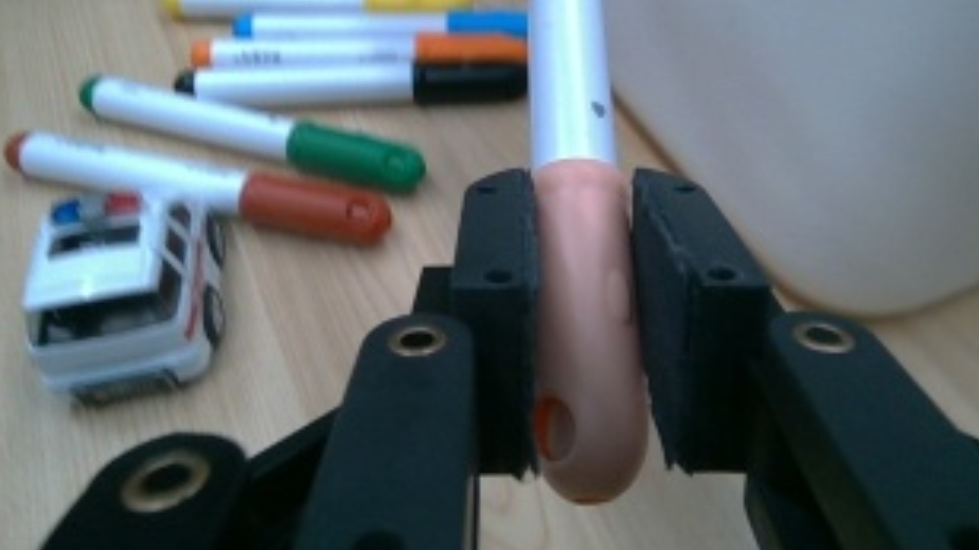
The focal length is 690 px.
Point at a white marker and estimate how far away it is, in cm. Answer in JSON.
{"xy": [570, 36], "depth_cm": 13.2}
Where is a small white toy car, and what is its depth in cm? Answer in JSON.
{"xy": [122, 281], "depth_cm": 16.3}
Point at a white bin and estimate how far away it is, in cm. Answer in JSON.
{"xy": [869, 36], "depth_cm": 15.0}
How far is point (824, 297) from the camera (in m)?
0.20
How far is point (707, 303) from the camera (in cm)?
7.3
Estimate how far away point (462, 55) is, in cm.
27.4
